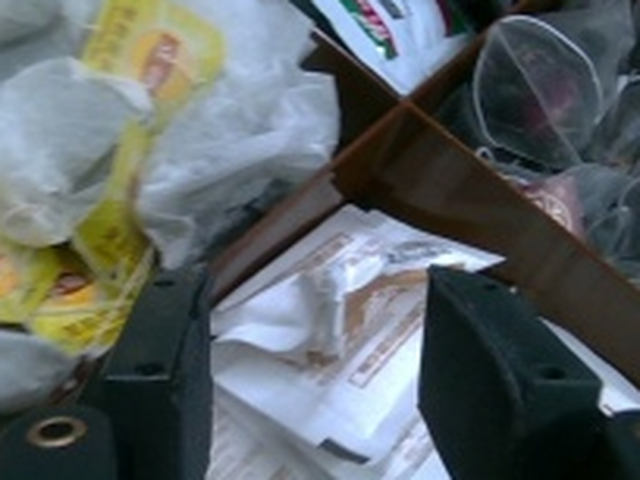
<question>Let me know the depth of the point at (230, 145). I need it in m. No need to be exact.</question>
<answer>0.14 metres.</answer>
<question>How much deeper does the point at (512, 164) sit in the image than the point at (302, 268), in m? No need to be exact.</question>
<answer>0.04 metres.</answer>
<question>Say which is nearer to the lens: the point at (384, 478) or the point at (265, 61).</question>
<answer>The point at (384, 478).</answer>
